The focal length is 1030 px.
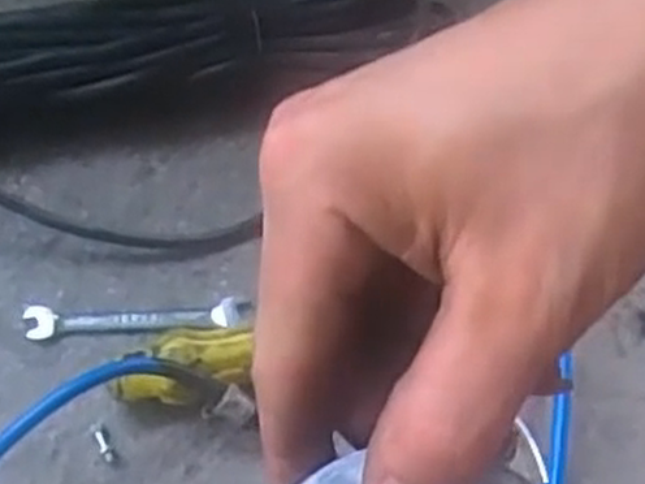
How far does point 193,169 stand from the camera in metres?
0.574

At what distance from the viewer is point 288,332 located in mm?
217

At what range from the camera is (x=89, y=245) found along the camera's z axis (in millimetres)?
534

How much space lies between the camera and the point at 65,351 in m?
0.499

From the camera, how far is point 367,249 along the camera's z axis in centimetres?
21.0

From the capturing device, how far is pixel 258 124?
58.4 cm

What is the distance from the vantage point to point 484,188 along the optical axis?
201 millimetres

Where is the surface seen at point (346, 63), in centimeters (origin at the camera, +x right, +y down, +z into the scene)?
(1.2, -9.8, 57.7)

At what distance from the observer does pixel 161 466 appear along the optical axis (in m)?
0.471

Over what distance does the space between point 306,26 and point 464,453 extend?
401 mm

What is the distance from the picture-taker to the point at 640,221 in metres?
0.201

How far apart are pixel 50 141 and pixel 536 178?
1.356 feet

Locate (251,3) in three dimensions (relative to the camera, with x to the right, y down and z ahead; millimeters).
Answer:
(-40, -132, 575)

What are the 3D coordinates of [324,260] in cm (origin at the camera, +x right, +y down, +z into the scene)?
(0.0, 0.4, 21.0)
